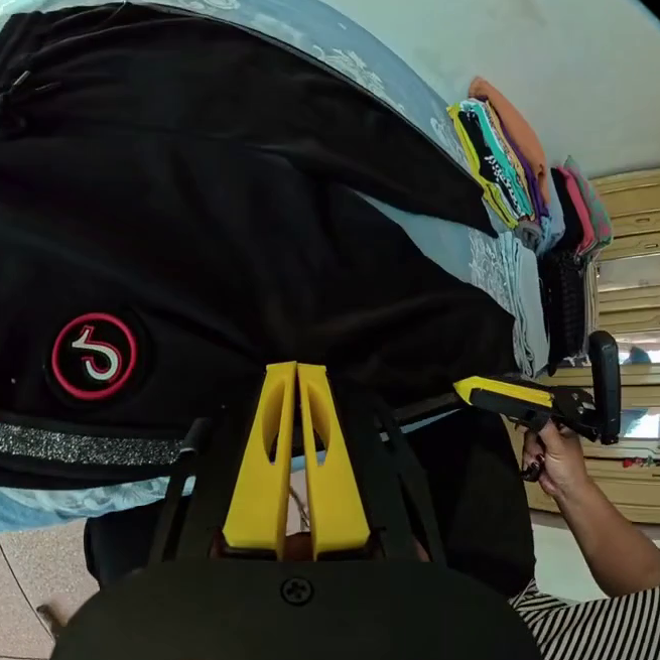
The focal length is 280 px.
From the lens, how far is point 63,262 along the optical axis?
0.388ft

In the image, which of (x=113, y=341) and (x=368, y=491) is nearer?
(x=368, y=491)

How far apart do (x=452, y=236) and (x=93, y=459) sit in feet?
2.01

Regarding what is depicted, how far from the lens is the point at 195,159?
0.18 metres

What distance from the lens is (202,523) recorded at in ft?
0.18

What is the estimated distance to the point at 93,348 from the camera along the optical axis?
0.414 ft

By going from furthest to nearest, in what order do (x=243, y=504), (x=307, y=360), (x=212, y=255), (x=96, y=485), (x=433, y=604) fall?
(x=307, y=360) > (x=212, y=255) > (x=96, y=485) > (x=243, y=504) > (x=433, y=604)

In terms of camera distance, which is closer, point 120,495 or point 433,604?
point 433,604

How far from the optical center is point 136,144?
0.15 metres

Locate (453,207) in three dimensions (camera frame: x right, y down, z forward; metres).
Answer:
(0.261, -0.263, 0.551)

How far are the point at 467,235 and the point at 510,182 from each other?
423 millimetres

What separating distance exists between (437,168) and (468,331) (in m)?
0.35

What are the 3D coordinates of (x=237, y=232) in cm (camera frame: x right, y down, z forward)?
(-6.5, -7.3, 19.5)

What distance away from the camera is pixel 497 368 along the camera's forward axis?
21.89 inches

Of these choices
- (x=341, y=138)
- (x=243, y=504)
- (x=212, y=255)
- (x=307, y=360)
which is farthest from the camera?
(x=341, y=138)

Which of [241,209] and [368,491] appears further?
[241,209]

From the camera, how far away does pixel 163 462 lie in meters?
0.14

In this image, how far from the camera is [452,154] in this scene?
2.281 feet

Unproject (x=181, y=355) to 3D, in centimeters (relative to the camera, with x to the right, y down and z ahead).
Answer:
(-9.1, 1.3, 15.9)

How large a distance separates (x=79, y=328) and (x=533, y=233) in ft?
4.62

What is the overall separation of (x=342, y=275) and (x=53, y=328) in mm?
227

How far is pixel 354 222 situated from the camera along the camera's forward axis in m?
0.30

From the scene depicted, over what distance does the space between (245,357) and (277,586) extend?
15.9 cm
